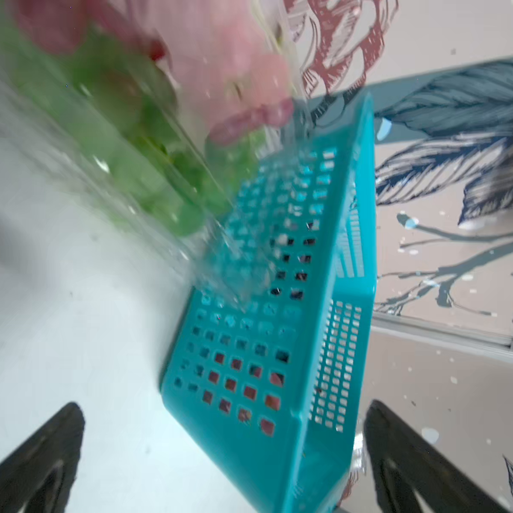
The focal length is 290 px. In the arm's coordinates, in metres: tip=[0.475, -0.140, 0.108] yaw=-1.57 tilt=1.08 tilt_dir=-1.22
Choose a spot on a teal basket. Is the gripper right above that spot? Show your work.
Teal basket: at (264, 372)
Going straight down, the gripper lands at: (62, 347)
Error right in the image ≈ 0.055 m
Error up in the image ≈ -0.017 m
Image right, in the arm's axes = (cos(yaw), sin(yaw)) = (cos(-1.57), sin(-1.57)) = (0.001, -1.000)
Image up, in the arm's axes = (-sin(yaw), cos(yaw)) = (1.000, 0.001)
Move = error right × image right + error up × image up = 0.055 × (0.001, -1.000) + (-0.017) × (1.000, 0.001) = (-0.017, -0.055) m
Target = tip + move = (0.475, -0.140) + (-0.017, -0.055) = (0.458, -0.195) m
Length of the move = √((-0.017)² + (-0.055)²) = 0.058 m
Lined up (within 0.02 m)? 0.058 ≥ 0.02, so no
